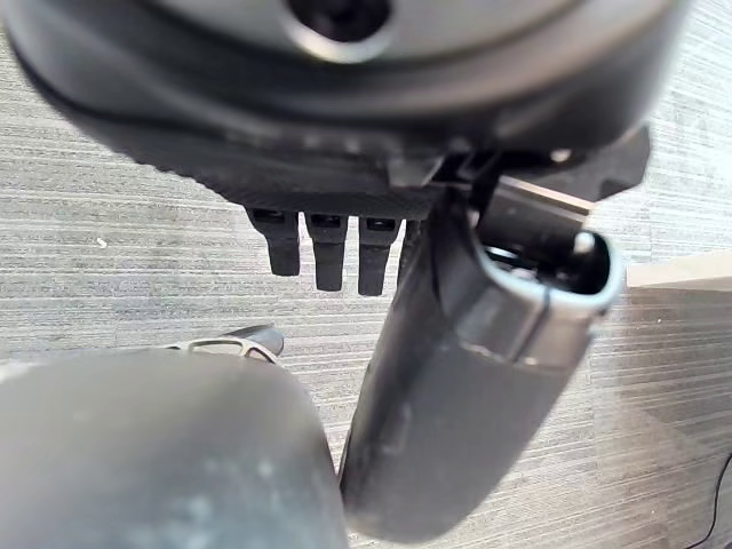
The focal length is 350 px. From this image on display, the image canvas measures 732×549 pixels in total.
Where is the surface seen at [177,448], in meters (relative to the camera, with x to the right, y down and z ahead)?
(-0.048, 0.038, 0.082)

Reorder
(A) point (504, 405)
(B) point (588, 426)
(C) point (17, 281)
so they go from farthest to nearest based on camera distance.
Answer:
1. (B) point (588, 426)
2. (C) point (17, 281)
3. (A) point (504, 405)

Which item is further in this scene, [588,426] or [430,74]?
[588,426]

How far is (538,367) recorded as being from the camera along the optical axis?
2.47 inches

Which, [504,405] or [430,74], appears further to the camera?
[504,405]

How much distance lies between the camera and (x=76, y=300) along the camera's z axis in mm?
548

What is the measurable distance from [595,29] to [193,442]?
11.0cm

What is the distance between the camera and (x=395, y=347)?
7.5cm

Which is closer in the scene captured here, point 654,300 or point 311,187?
point 311,187

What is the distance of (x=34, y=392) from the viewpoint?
0.334 ft

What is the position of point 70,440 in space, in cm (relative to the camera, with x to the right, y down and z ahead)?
(-7.5, 3.7, 8.3)

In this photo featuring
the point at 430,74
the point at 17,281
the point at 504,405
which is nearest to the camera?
the point at 430,74

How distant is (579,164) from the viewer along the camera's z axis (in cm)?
6.0

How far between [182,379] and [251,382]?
1.09 inches

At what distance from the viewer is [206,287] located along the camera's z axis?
59.8 cm

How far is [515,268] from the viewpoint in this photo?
67 millimetres

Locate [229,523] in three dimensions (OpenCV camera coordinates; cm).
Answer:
(-3.1, 4.7, 7.0)

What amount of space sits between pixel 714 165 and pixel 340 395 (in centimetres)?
122.6

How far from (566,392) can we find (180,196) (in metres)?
0.882

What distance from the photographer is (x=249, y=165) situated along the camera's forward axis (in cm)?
6.4

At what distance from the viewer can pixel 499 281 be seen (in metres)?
0.056

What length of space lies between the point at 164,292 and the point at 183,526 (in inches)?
24.06

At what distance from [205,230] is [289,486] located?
0.619m
